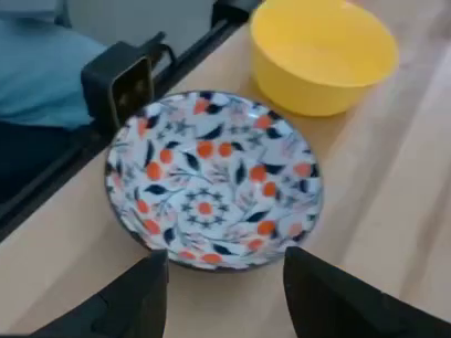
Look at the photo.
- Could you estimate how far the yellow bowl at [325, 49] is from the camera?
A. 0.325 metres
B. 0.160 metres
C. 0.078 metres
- A.
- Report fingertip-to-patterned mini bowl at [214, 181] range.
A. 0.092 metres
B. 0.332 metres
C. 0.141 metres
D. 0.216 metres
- C.
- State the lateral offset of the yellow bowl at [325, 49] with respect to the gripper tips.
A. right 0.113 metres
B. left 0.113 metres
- A.
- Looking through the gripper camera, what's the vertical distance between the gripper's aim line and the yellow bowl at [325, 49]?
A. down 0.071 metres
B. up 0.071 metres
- B.
